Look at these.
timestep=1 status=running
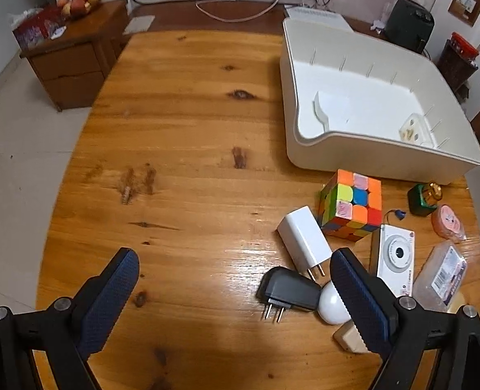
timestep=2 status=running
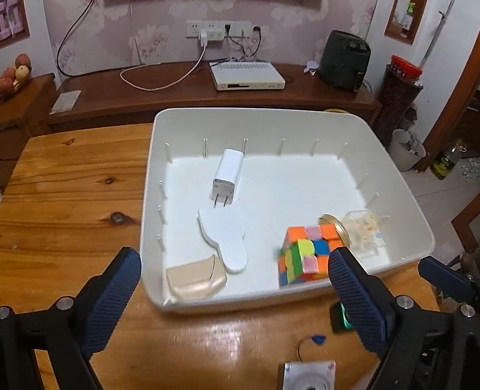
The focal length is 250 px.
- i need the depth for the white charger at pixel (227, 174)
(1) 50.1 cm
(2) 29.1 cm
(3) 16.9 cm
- (2) 29.1 cm
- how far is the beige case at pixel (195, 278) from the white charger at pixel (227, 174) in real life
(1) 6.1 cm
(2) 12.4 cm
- (2) 12.4 cm
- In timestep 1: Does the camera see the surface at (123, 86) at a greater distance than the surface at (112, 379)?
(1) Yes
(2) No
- (1) Yes
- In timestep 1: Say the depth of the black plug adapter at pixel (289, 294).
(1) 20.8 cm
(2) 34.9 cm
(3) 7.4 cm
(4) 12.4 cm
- (1) 20.8 cm
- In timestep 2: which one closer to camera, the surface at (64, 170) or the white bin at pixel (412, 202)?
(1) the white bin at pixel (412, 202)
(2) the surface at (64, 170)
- (1) the white bin at pixel (412, 202)
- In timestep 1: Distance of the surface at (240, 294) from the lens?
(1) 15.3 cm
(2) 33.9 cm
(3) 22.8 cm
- (3) 22.8 cm
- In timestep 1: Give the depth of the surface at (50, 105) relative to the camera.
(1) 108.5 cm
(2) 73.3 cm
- (1) 108.5 cm
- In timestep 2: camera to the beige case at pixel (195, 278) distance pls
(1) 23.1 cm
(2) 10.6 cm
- (1) 23.1 cm
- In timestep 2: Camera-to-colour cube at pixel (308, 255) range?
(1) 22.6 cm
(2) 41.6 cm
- (1) 22.6 cm
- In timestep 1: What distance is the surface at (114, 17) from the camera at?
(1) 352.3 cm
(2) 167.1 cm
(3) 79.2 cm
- (3) 79.2 cm
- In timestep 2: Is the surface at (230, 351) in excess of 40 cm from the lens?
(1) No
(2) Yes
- (1) No
